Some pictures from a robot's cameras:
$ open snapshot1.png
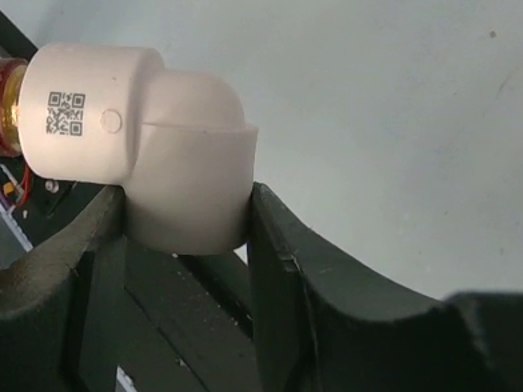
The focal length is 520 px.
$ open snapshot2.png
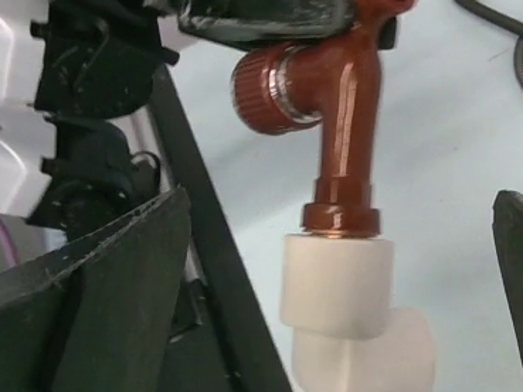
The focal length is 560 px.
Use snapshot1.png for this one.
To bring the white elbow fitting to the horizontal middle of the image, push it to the right.
